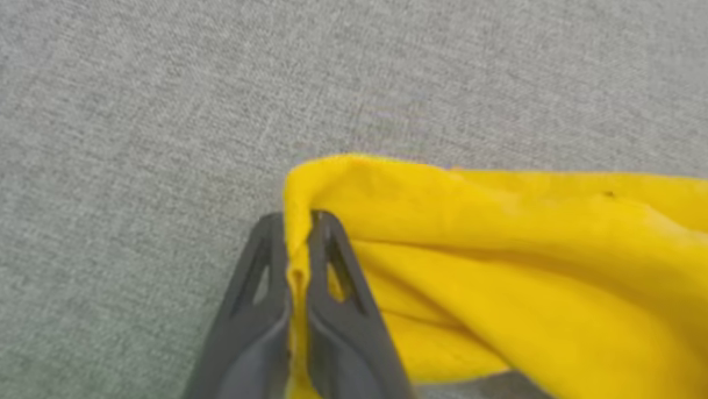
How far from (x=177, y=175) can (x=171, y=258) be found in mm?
19

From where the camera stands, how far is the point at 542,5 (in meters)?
0.172

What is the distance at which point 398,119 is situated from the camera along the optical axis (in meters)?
0.140

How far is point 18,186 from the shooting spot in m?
0.109

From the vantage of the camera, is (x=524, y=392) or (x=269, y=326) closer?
(x=269, y=326)

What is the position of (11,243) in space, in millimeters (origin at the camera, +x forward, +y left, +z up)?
(105, 68, -9)

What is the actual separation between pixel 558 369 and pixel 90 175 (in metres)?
0.101

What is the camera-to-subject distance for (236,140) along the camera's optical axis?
0.417ft

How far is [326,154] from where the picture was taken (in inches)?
5.16

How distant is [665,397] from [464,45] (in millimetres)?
94

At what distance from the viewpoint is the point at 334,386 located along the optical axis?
71 mm

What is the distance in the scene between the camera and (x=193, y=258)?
0.372 feet

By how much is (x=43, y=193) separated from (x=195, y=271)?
0.036 meters

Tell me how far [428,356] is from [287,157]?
52 mm

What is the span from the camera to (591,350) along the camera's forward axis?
0.112 metres

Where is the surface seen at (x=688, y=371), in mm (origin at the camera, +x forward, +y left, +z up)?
(115, -63, -33)

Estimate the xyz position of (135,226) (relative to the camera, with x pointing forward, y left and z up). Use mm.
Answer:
(113, 45, -5)

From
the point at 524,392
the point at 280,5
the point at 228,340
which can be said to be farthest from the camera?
the point at 280,5

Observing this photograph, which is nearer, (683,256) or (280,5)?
(683,256)

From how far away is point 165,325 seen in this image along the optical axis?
10.7 cm

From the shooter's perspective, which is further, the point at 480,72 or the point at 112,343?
the point at 480,72

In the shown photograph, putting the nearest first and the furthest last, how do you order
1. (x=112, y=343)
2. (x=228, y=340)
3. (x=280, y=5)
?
(x=228, y=340) → (x=112, y=343) → (x=280, y=5)

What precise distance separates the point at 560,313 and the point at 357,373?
0.057 meters
